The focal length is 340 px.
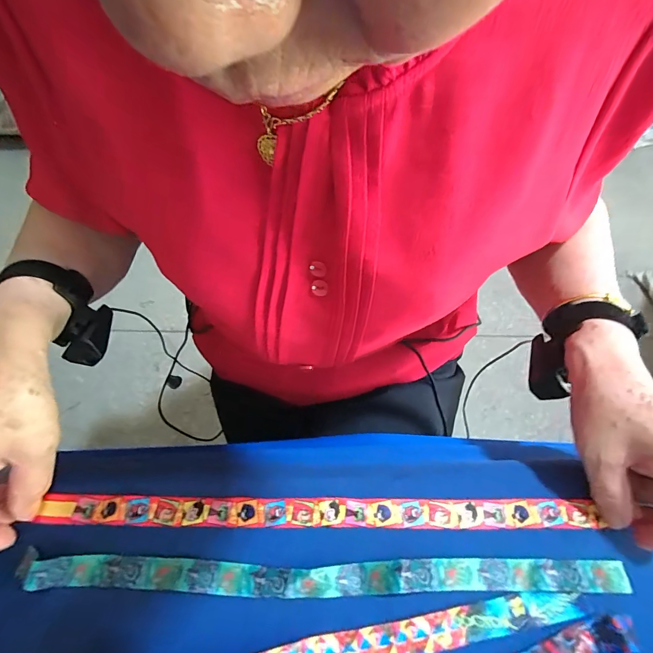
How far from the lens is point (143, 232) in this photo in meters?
0.258

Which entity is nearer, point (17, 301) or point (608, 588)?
point (608, 588)

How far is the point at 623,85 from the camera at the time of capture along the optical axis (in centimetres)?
19.8

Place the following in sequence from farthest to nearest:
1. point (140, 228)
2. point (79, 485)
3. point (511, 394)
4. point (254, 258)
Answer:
point (511, 394) → point (79, 485) → point (140, 228) → point (254, 258)

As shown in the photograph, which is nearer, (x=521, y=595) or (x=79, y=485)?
(x=521, y=595)

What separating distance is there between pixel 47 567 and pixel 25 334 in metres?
0.169

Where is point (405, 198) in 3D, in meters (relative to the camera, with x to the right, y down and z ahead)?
(0.046, -0.075, 0.202)

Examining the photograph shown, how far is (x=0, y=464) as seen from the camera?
0.239m

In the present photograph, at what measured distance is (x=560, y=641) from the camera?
0.231m

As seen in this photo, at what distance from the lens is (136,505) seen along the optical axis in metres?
0.272

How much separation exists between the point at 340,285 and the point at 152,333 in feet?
3.680

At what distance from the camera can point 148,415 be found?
108.6cm

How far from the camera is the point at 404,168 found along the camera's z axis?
19.5 cm

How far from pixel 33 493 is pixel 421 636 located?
297 mm

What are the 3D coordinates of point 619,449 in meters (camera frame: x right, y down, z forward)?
(0.204, 0.086, 0.239)

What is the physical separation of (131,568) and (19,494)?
0.325 ft

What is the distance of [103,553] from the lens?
258mm

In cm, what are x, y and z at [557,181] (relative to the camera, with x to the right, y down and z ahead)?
(14.8, -9.3, 22.0)

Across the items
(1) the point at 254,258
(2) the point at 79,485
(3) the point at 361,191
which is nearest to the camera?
(3) the point at 361,191

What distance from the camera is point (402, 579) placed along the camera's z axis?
241 mm

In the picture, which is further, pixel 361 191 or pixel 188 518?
pixel 188 518

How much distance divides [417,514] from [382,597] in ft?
0.200

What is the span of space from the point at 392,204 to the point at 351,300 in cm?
6.6
